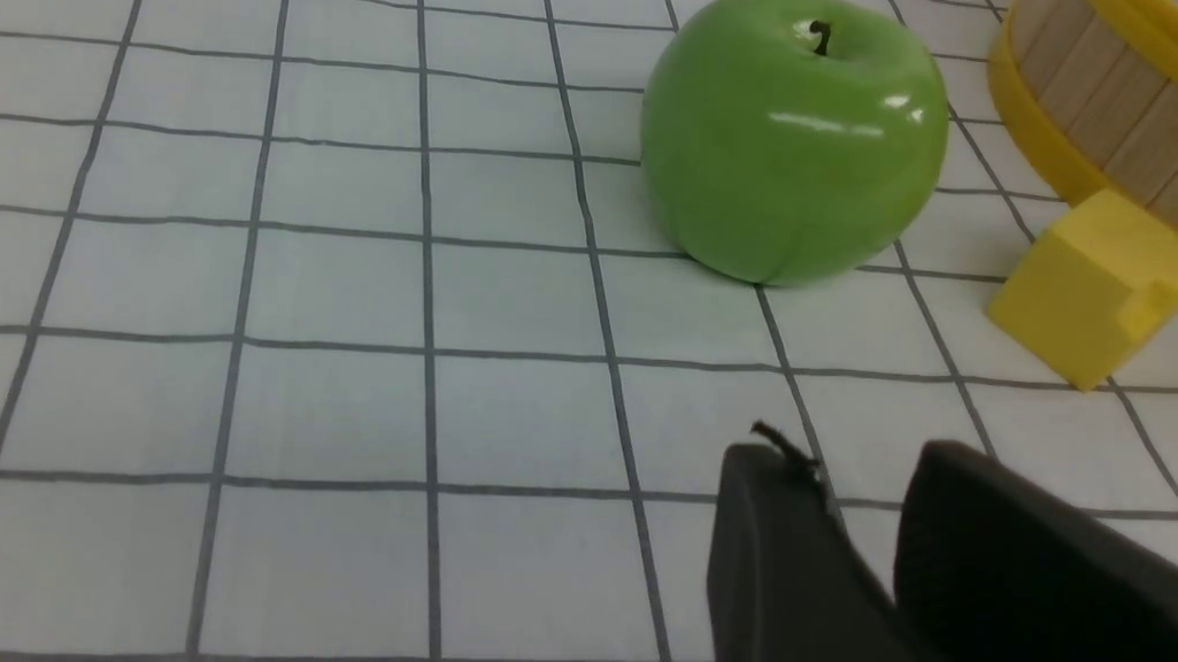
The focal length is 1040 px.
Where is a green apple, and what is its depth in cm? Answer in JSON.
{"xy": [797, 100], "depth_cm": 24.9}
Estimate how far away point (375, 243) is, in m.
0.29
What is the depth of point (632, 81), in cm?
35.8
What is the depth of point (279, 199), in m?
0.29
